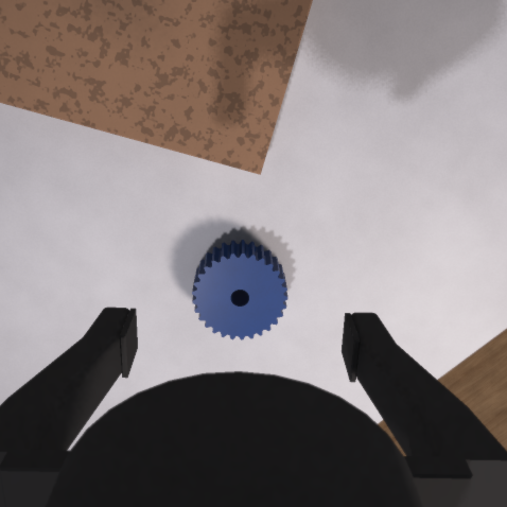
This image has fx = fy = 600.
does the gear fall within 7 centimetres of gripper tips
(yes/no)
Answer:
No
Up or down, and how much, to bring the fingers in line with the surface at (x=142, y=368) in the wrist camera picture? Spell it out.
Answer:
Ten centimetres down
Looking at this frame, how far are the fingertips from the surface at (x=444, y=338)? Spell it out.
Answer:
Twenty centimetres
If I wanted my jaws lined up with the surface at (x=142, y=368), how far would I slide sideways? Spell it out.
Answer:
Six centimetres left
